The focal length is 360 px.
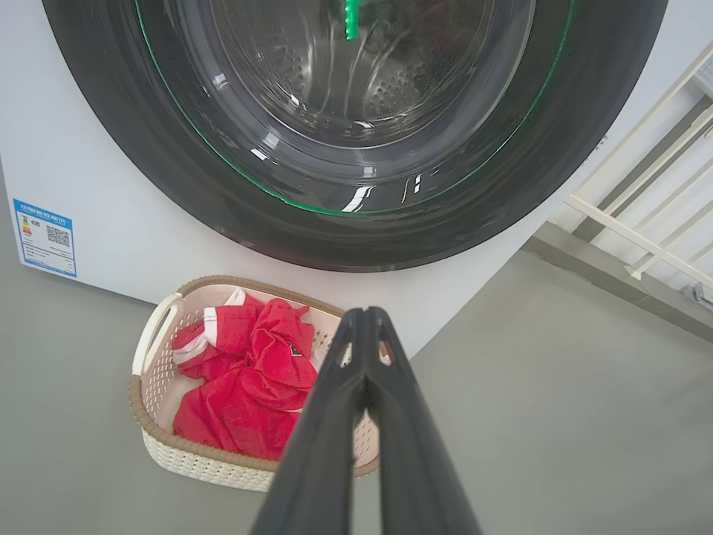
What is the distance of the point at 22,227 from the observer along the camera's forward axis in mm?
445

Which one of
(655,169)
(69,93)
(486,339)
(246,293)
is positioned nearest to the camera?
(69,93)

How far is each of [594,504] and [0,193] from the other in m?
1.200

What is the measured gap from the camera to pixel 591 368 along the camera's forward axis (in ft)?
3.562

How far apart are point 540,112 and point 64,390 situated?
587mm

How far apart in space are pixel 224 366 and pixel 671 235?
1894 mm

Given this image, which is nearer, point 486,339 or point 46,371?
point 46,371

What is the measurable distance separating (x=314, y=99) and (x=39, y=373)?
43.4cm

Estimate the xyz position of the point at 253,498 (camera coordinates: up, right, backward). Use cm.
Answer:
(-27.8, -12.3, -41.6)

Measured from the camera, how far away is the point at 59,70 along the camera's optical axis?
0.337 metres

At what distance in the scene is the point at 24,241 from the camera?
1.506 feet

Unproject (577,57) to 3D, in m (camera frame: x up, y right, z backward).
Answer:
(0.186, 0.195, -0.311)

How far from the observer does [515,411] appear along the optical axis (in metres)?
0.779

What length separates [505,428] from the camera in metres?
0.724

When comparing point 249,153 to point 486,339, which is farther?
point 486,339

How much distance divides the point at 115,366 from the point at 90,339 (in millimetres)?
47

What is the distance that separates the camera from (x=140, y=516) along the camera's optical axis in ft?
1.175

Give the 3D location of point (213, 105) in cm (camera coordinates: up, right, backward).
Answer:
(16.6, -14.6, -37.6)

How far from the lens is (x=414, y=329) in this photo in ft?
1.782

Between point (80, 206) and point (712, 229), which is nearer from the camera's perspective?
point (80, 206)

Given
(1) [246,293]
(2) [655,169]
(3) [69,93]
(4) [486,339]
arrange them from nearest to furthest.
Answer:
(3) [69,93], (1) [246,293], (4) [486,339], (2) [655,169]

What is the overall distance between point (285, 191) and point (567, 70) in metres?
0.298

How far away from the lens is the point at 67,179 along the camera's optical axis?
40.9 centimetres
